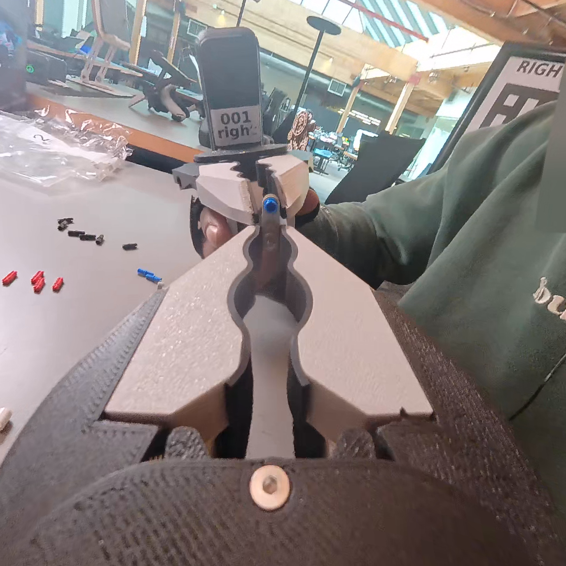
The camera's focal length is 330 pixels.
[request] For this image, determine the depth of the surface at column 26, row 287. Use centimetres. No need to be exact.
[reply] Approximately 26 cm.
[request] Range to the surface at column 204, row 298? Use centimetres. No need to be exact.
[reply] Approximately 9 cm.
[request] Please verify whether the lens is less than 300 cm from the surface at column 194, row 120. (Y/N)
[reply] Y.
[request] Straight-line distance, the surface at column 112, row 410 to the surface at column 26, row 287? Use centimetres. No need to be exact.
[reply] Approximately 26 cm.
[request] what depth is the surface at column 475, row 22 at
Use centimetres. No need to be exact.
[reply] Approximately 437 cm.
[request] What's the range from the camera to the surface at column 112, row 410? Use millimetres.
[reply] Approximately 65 mm.
